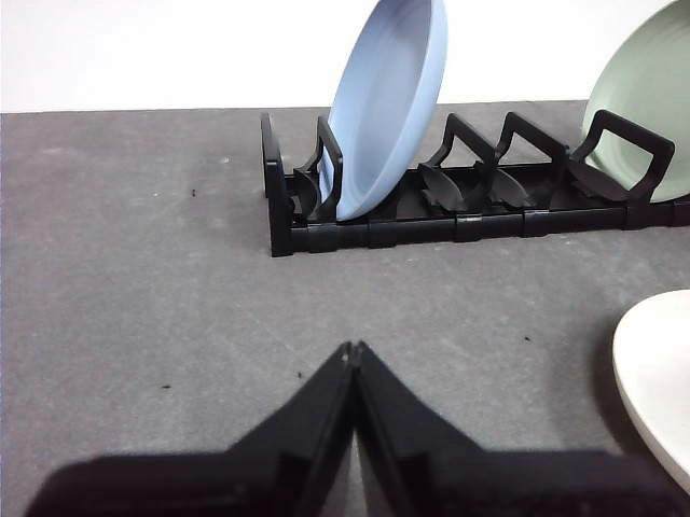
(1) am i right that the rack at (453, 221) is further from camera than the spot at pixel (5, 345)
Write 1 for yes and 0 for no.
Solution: 1
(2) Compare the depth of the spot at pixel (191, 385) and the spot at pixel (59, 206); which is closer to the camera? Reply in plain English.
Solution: Closer: the spot at pixel (191, 385)
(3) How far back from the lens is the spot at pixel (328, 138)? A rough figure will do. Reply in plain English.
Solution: About 392 millimeters from the camera.
